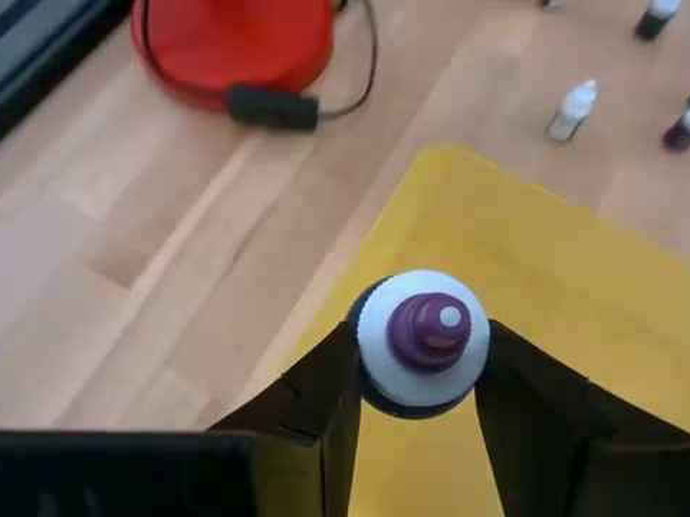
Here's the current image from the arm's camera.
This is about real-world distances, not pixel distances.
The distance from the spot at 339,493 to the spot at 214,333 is 208 mm.
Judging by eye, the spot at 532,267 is 288 mm from the camera.
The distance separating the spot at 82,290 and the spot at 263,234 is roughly 112 mm.
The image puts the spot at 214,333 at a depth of 274 mm.
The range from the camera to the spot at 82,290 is 284 mm.
